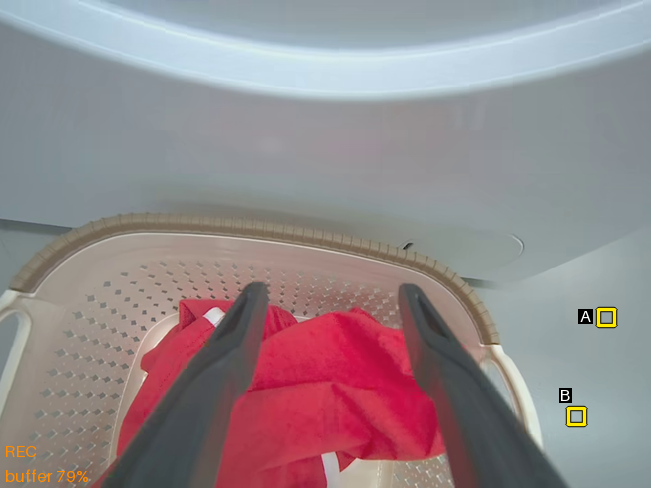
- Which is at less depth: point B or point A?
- point B
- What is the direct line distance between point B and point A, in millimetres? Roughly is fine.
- about 133 millimeters
